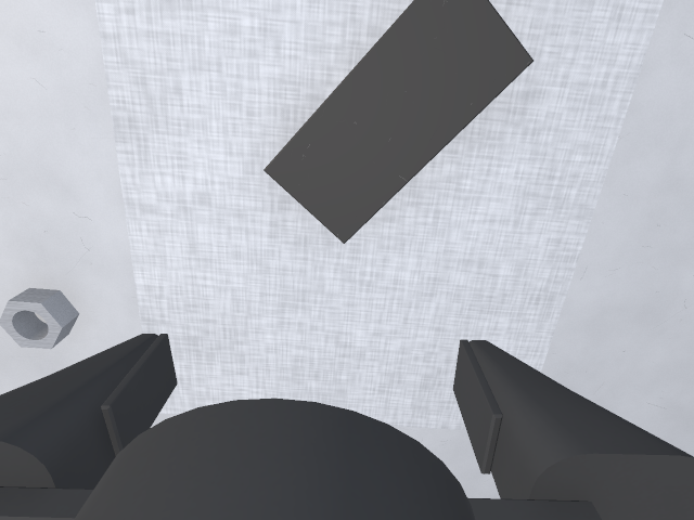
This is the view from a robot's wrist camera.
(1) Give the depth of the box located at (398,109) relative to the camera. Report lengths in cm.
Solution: 17.8
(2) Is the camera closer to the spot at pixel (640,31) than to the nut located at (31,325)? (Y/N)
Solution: Y
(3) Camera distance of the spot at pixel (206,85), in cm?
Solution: 19.8
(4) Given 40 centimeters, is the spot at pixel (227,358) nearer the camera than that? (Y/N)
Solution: Y
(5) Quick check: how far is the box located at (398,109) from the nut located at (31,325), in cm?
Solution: 25.5
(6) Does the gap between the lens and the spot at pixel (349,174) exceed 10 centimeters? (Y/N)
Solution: Y
